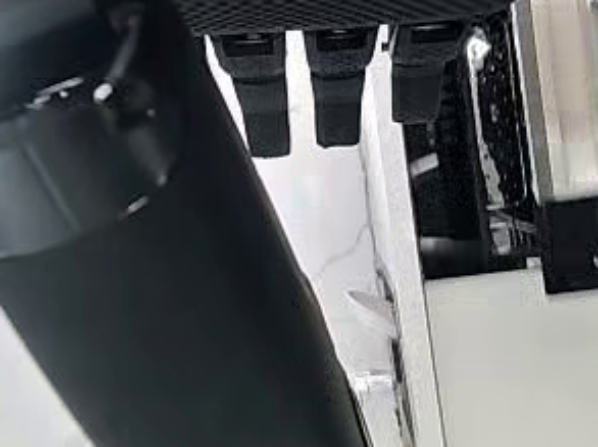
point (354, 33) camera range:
13 centimeters
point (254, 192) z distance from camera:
7 centimeters
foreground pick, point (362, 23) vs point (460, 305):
Point (362, 23)
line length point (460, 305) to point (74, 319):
100 centimeters
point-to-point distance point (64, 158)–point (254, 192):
2 centimeters
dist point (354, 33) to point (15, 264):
9 centimeters
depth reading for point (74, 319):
6 centimeters
